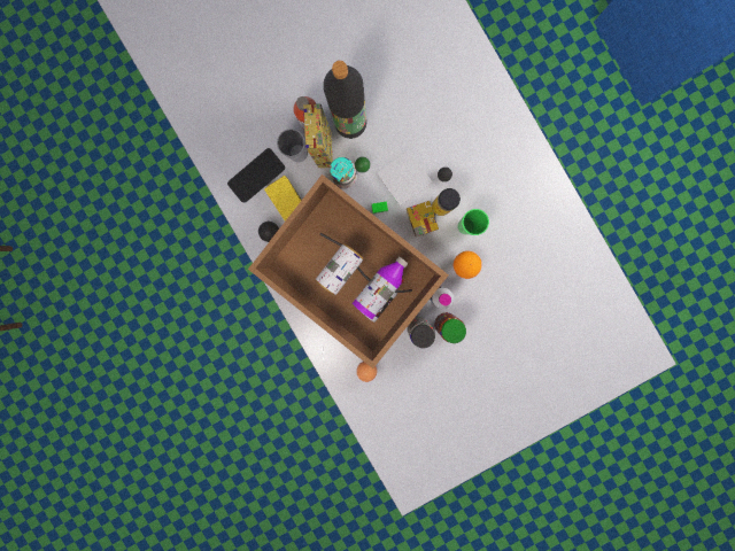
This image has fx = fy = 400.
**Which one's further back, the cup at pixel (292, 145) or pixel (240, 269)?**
Pixel (240, 269)

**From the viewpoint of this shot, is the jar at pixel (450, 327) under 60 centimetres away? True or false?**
False

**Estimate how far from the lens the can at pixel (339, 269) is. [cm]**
100.3 centimetres

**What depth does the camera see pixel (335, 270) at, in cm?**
100.3 centimetres

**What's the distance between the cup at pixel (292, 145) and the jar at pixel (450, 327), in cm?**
64.3 centimetres

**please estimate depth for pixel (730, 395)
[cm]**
191.2 centimetres

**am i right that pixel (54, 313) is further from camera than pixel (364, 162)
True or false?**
True

